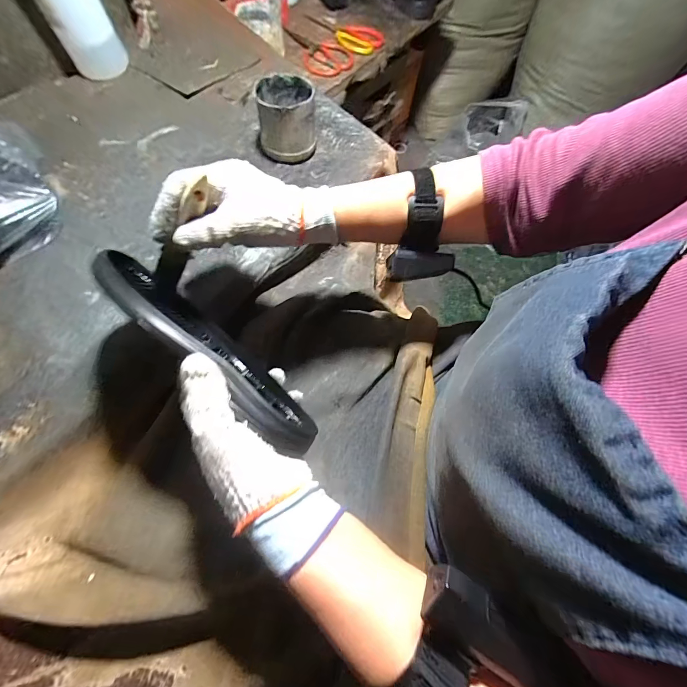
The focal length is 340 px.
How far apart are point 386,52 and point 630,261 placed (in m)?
0.887

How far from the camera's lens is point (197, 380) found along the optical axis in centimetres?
25.1

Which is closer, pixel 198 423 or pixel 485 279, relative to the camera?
pixel 198 423

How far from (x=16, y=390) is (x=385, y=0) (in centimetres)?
116.1

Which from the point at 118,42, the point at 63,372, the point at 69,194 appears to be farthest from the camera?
the point at 118,42

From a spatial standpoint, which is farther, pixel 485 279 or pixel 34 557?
pixel 485 279

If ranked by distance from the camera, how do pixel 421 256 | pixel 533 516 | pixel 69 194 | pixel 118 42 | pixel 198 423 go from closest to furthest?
pixel 533 516
pixel 198 423
pixel 421 256
pixel 69 194
pixel 118 42

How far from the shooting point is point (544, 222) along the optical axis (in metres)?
0.304

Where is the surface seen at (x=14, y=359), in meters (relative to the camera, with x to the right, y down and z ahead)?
(-0.398, 0.020, 0.409)

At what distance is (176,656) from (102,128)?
0.772 meters

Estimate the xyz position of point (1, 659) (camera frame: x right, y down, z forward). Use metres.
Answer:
(-0.335, 0.310, 0.332)

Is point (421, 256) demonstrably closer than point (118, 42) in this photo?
Yes

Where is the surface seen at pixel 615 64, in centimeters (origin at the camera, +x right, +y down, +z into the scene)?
(83.1, -85.1, 103.2)

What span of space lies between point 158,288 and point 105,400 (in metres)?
0.161

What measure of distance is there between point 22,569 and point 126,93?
2.494 ft

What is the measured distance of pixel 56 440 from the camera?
1.251 feet

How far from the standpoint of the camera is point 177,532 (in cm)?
35.4

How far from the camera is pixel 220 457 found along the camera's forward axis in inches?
9.42

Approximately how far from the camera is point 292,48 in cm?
75.1

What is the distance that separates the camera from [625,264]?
7.29 inches

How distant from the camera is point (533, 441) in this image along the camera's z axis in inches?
7.10

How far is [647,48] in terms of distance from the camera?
3.268 feet

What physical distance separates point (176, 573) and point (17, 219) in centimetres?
47.9
